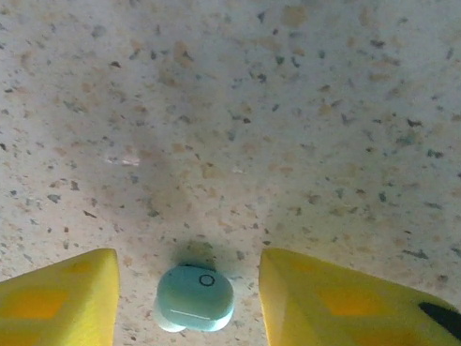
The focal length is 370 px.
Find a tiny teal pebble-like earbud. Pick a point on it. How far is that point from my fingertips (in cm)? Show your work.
Where the fingertips would meet: pixel (188, 267), depth ≈ 9.3 cm
Tiny teal pebble-like earbud: pixel (195, 295), depth ≈ 9.6 cm
Ahead = object depth - fingertip depth = 9.6 - 9.3 = 0.3 cm
Right of the fingertips ≈ 0.2 cm
Down from the fingertips ≈ 0.8 cm
Total distance = √(ahead² + right² + down²) = √(0.3² + 0.2² + 0.8²) = 0.9 cm
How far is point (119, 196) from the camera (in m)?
0.102
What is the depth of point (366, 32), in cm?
6.8
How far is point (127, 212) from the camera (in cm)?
10.4
